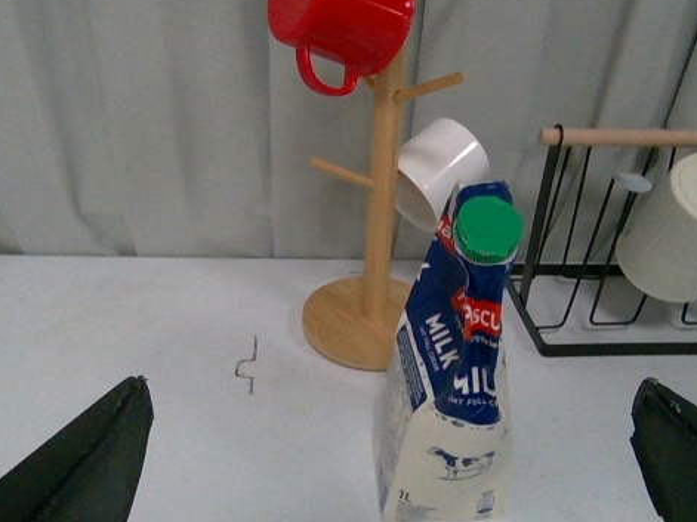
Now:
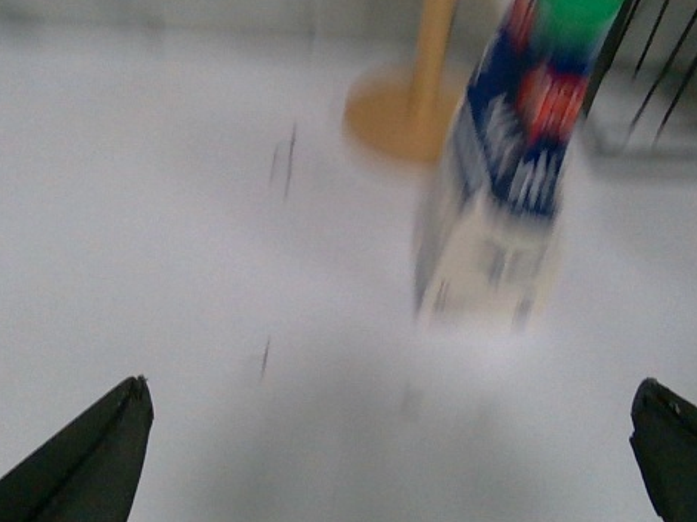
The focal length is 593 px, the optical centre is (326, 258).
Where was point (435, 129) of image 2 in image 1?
[387, 337]
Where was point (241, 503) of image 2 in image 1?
out of view
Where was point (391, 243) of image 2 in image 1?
[353, 451]
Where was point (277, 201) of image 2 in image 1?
[241, 415]
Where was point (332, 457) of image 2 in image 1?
out of view
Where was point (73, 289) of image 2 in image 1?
hidden
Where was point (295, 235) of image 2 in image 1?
[259, 449]
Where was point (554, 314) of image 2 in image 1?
[516, 515]
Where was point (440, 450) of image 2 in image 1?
out of view
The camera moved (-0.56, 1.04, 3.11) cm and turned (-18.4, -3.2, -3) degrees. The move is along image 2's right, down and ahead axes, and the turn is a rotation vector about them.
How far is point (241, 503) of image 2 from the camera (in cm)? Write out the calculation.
In image 1: out of view, so can't triangulate
Estimated depth: about 29.2 cm
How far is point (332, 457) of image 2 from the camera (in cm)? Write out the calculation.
In image 1: out of view, so can't triangulate
Estimated depth: about 30.8 cm
